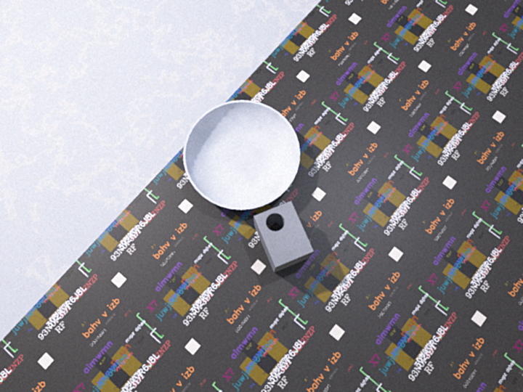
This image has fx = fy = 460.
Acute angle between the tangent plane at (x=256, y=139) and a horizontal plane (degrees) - 2°
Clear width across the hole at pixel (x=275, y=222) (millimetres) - 28 mm
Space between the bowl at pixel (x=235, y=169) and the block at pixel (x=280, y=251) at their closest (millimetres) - 16 mm
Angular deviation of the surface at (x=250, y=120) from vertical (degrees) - 54°
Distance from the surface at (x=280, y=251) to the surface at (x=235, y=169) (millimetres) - 173 mm
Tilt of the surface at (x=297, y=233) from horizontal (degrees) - 0°
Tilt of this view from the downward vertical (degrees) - 16°
